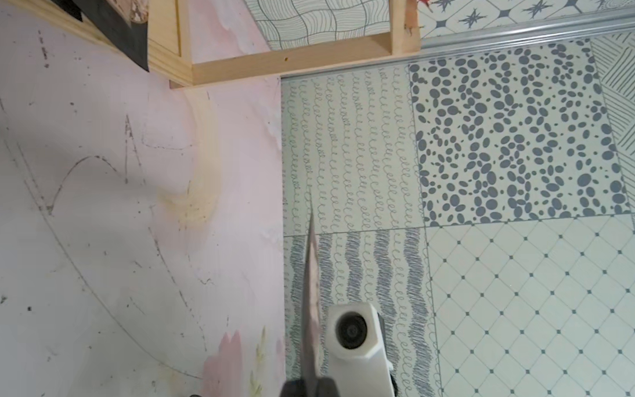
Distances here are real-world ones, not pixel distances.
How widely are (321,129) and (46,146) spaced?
63.2 cm

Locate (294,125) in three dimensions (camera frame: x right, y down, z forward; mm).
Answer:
(-52, -149, 838)

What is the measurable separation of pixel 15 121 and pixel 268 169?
454 mm

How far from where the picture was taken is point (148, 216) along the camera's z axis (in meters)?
0.319

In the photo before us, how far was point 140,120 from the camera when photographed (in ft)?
1.040

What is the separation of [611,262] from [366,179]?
434 millimetres

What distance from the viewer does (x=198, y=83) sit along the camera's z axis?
0.363 m

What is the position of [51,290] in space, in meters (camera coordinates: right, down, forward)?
(-0.155, 0.050, 0.225)

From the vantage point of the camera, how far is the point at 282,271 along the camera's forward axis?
2.275ft

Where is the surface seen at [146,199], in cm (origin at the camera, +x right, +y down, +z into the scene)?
(-14.1, 0.1, 31.8)

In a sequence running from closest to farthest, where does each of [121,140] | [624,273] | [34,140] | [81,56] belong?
[34,140] < [81,56] < [121,140] < [624,273]

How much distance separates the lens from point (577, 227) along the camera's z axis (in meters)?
0.694

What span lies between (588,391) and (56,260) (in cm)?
77.1

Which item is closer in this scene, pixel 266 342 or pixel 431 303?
pixel 266 342

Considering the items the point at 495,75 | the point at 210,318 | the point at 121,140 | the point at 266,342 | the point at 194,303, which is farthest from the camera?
the point at 495,75

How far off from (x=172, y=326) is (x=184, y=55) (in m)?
0.227

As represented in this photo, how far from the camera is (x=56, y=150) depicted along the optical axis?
0.763 feet

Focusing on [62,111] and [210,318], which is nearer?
[62,111]

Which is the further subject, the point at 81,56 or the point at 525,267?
the point at 525,267

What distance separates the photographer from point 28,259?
8.31 inches

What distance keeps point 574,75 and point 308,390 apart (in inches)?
33.58

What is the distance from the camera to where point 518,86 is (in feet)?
2.485

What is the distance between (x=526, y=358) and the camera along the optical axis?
67.9 centimetres
